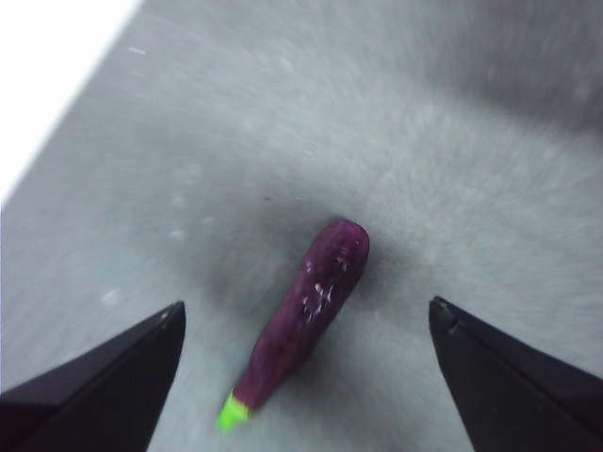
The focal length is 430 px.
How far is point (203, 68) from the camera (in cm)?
43.4
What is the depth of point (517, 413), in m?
0.089
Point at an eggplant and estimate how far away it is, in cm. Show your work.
Location: (311, 307)
Endpoints: (272, 316), (317, 342)
Apparent size = √((317 − 272)² + (342 − 316)²) = 52 px
True size ≈ 3.6 cm
Distance from the camera = focal length × true size ÷ apparent size = 430 × 3.6 ÷ 52 = 29.8 cm
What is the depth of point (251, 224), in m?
0.366
